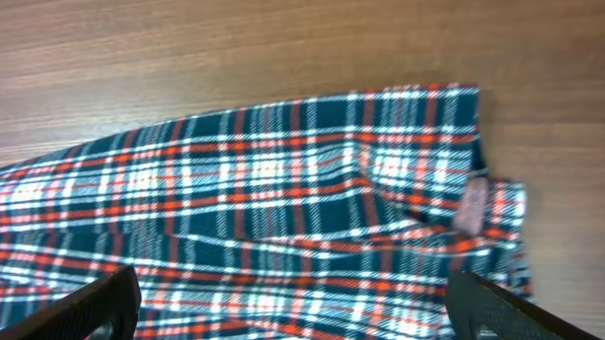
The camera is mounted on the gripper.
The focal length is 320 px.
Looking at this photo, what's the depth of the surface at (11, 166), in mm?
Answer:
approximately 262 millimeters
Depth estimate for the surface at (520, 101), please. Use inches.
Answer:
approximately 8.4 inches
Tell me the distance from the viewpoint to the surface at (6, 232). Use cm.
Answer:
approximately 24.1 centimeters
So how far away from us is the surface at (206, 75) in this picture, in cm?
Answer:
approximately 25.5 centimeters
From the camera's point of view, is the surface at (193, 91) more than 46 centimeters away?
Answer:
no
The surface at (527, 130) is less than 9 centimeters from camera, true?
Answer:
no
